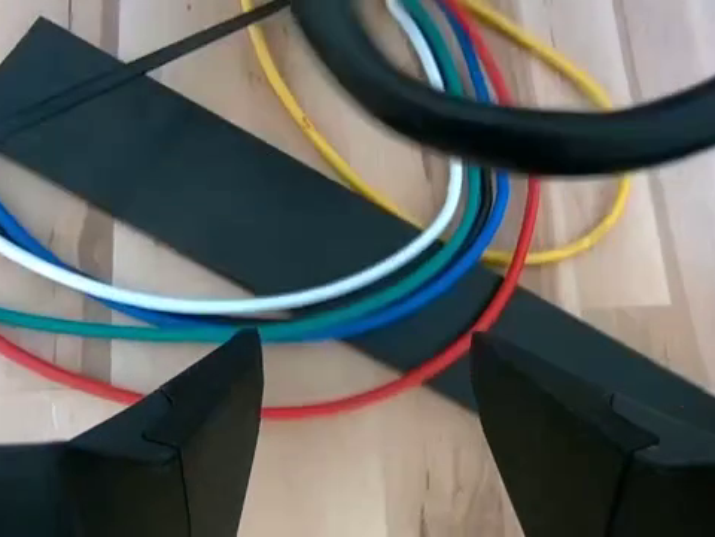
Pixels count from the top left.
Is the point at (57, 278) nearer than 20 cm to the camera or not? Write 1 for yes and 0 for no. 1
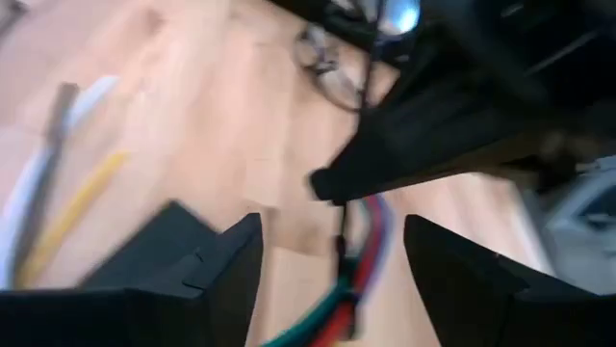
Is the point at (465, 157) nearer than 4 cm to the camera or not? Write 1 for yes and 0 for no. 0
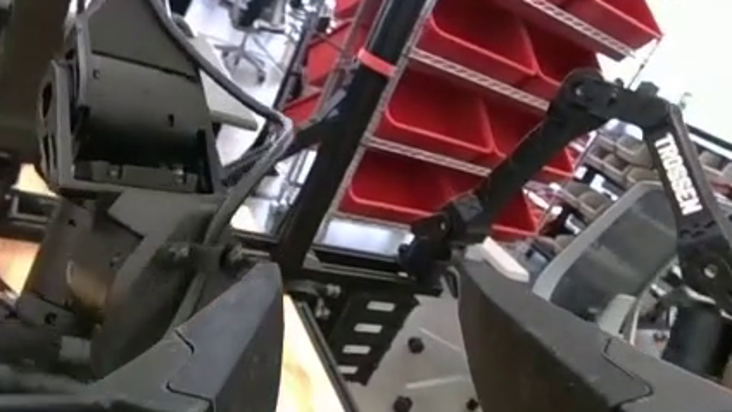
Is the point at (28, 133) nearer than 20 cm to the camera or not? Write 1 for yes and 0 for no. 0
